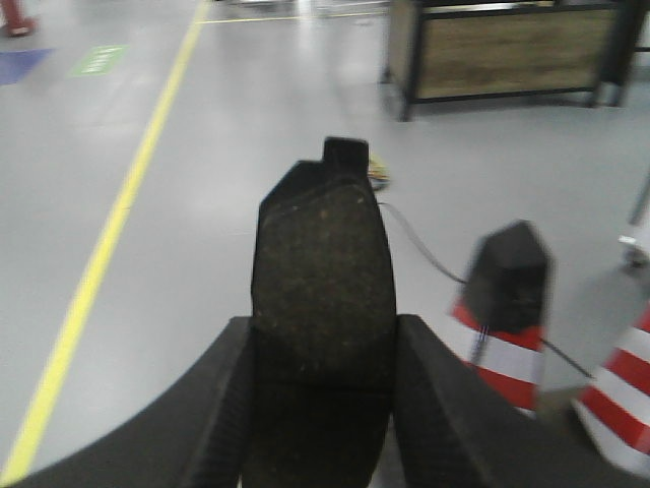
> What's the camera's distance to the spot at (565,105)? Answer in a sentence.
It's about 9.8 ft away.
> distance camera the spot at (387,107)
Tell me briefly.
Close to 9.9 ft.
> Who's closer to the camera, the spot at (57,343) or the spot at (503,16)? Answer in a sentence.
The spot at (57,343) is in front.
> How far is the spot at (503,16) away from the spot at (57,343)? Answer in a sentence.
It comes to 8.1 ft.
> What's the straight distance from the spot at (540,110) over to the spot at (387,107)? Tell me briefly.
Approximately 2.9 ft.
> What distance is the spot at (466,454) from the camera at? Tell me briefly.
0.2 ft.
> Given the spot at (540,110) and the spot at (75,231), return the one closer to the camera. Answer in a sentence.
The spot at (75,231) is nearer.
